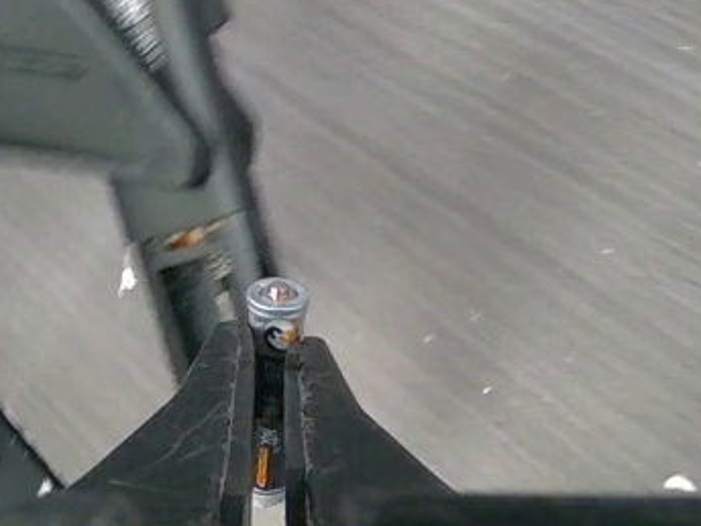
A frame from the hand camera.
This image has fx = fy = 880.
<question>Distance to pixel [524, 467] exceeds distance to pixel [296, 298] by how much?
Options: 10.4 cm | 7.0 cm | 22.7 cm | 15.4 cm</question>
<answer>22.7 cm</answer>
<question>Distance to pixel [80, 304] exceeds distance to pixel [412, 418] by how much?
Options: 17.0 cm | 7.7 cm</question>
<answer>7.7 cm</answer>
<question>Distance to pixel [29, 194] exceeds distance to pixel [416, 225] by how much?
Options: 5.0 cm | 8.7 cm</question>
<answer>8.7 cm</answer>
